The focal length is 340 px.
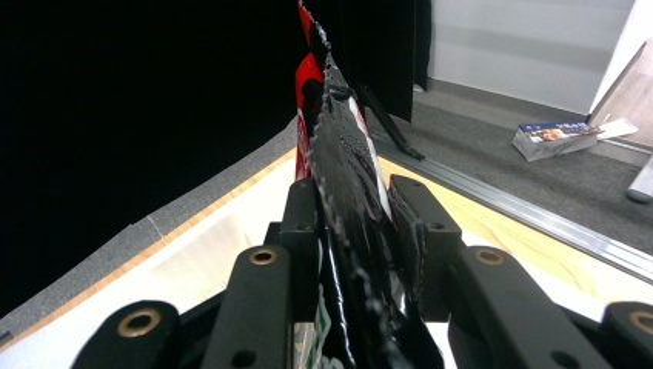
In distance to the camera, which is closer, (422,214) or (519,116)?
(422,214)

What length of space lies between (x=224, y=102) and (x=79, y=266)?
32.50 inches

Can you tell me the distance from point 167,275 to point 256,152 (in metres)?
1.29

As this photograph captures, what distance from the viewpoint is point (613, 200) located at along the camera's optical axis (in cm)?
115.6

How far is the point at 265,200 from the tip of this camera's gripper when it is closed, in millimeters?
276

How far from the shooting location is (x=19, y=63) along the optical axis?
0.89 meters

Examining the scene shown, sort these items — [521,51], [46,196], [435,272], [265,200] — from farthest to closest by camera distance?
[521,51] → [46,196] → [265,200] → [435,272]

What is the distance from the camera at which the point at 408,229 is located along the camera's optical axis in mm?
81

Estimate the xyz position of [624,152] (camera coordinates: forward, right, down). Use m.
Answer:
(1.304, 1.177, -0.128)

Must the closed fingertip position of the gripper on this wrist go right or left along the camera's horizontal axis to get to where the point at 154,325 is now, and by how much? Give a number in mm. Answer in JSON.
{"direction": "left", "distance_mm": 38}

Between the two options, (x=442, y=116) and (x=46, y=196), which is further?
(x=442, y=116)

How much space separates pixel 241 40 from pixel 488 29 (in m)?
1.07

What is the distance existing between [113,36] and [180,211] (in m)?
0.67

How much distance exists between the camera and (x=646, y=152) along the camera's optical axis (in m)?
1.28

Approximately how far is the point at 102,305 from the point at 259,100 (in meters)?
1.21

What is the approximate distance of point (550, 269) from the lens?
1.157 feet

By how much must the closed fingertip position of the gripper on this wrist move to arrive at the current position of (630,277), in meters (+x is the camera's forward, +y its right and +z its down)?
(0.223, 0.299, 0.085)

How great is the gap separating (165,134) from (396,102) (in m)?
0.94

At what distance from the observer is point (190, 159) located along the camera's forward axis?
4.507ft

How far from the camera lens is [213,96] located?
1322 mm

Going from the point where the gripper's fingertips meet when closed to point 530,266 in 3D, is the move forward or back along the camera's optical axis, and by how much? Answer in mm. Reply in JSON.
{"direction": "forward", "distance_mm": 231}

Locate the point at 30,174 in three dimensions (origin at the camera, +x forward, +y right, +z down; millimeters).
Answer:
(1009, -898, -33)

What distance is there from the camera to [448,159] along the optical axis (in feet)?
4.73

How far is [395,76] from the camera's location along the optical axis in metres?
1.34

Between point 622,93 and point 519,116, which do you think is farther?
point 519,116

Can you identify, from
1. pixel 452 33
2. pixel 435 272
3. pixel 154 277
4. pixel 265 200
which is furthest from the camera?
pixel 452 33

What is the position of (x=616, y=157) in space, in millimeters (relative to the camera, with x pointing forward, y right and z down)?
(1294, 1138, -109)
